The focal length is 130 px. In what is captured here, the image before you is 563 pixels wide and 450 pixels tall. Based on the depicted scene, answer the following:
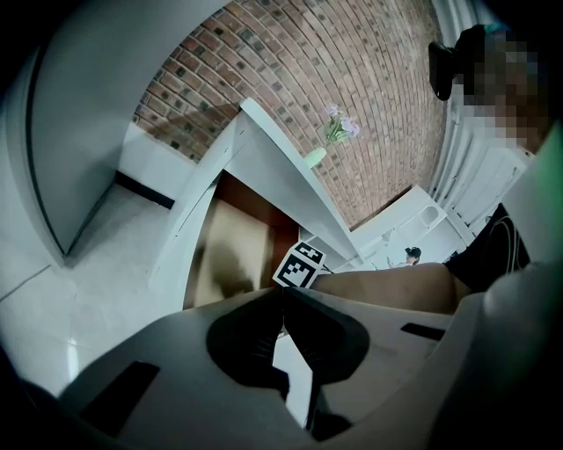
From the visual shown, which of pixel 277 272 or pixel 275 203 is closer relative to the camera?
pixel 277 272

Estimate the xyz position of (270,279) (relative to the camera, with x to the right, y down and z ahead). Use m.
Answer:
(-0.043, 0.181, 0.416)

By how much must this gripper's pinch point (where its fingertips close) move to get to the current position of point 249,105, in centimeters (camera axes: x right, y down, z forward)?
(-3.8, -15.9, -1.7)

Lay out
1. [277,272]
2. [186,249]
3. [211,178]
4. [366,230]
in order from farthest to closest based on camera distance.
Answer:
1. [366,230]
2. [277,272]
3. [211,178]
4. [186,249]

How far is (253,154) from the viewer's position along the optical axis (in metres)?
0.172

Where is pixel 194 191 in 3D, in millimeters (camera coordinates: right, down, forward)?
(-153, -57, 201)

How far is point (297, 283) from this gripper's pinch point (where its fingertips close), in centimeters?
11.5

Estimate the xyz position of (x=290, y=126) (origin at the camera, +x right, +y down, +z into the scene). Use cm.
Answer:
(4.0, -54.0, 63.1)

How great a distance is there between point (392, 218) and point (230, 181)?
191.9 centimetres

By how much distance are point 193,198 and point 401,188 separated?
216.5 centimetres

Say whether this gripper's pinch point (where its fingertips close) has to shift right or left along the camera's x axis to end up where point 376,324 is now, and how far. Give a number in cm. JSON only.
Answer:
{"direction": "right", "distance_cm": 3.1}

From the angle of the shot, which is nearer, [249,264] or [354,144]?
[249,264]

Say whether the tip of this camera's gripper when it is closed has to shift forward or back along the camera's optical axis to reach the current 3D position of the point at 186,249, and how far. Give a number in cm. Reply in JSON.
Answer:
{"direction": "forward", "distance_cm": 4.6}

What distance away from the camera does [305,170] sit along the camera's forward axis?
0.155 m

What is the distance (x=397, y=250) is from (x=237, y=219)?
2.568 m

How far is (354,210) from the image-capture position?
1.465 m

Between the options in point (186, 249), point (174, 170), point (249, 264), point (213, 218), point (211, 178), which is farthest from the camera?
point (174, 170)

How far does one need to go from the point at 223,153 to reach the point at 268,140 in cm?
6.7

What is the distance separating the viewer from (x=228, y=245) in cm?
31.8

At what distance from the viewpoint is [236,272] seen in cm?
32.1

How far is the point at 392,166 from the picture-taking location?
1.068 meters

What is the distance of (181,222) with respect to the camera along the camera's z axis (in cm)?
22.4

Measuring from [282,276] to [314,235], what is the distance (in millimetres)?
211

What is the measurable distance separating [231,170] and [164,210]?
82.1cm

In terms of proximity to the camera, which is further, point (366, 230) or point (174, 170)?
point (366, 230)

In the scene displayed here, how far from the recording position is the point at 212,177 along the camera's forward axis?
0.182 m

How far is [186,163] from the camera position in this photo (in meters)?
0.590
